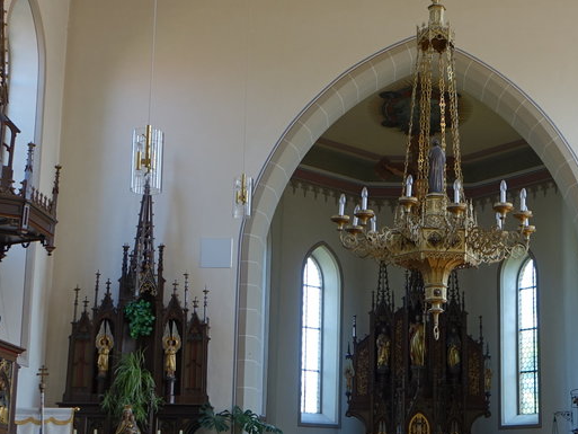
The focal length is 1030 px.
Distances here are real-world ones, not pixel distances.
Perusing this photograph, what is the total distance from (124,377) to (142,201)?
2600mm

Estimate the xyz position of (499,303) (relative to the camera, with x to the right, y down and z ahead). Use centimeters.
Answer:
(421, 173, 2029)

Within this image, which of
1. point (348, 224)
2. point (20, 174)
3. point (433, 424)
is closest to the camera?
point (348, 224)

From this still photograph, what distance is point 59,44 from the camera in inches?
587

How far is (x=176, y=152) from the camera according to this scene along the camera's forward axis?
14.7m

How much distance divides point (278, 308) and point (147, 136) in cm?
857

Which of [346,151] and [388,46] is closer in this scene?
[388,46]

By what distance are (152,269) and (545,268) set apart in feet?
29.0

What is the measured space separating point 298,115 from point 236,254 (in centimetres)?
214

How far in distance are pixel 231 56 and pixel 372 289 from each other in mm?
7747

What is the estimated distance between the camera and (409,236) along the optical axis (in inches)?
387

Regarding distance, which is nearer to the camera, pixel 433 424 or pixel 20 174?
pixel 20 174

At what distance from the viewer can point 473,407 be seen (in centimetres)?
1812

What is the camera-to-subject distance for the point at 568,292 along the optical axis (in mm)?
18609

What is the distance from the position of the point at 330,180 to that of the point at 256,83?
6.55 metres

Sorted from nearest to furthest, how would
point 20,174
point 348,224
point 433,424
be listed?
point 348,224 < point 20,174 < point 433,424

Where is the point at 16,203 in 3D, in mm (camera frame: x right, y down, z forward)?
(-2412, -107, 9561)

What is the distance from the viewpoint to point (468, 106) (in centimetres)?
1941

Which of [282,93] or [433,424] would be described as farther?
[433,424]

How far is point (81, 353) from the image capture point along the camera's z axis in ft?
44.7

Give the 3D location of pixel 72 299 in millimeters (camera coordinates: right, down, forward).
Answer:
(-2872, 1116, 14165)

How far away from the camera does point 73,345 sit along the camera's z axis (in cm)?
1365

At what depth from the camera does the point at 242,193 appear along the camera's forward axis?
12.4 metres
